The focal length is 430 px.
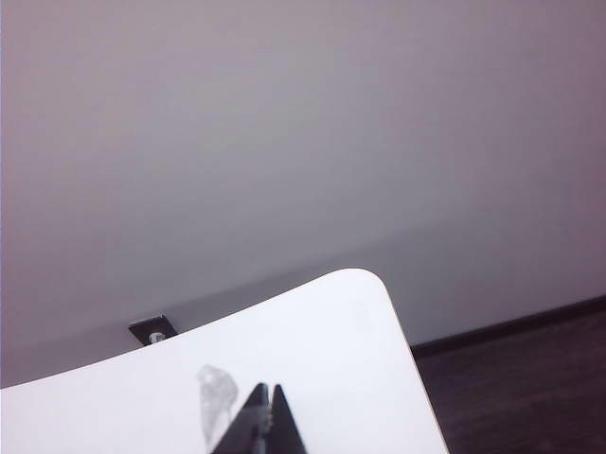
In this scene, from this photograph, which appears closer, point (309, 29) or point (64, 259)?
point (309, 29)

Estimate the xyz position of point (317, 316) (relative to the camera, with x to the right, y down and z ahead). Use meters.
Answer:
(0.010, 0.101, 0.480)

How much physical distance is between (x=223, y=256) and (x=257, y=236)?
0.277 ft

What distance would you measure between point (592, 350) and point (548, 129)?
654mm

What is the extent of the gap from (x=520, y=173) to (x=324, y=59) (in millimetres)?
457

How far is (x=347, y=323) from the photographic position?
18.14 inches

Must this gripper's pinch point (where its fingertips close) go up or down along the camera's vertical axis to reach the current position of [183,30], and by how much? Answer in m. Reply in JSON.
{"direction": "up", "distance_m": 0.320}

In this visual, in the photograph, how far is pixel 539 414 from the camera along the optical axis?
1.029m

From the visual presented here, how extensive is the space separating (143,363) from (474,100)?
2.146ft

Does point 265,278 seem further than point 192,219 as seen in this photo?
Yes

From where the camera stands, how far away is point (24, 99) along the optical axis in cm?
65.9

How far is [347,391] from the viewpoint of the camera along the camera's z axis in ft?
1.314

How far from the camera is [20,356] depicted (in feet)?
3.280

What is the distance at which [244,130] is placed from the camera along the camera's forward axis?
0.727 m

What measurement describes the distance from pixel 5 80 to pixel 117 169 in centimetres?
20.1

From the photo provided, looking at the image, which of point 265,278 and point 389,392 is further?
point 265,278

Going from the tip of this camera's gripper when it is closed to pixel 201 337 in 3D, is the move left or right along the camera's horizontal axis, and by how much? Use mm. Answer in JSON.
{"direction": "left", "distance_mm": 117}

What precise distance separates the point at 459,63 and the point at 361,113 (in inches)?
6.88

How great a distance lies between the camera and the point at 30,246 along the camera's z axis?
0.818 m

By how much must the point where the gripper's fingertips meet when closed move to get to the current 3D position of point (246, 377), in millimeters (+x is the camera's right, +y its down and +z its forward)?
(-55, 120, 349)

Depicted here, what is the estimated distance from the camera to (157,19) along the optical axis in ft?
2.019

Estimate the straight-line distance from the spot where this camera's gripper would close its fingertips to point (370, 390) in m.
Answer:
0.326

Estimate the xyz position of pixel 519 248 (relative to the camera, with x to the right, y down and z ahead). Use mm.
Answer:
(478, 51, 980)

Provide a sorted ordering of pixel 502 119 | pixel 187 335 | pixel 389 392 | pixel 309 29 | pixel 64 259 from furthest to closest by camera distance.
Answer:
pixel 64 259, pixel 502 119, pixel 309 29, pixel 187 335, pixel 389 392

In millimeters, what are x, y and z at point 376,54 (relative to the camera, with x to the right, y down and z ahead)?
(107, -269, 679)

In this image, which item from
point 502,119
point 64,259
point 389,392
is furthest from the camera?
point 64,259

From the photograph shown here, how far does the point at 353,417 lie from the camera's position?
0.379m
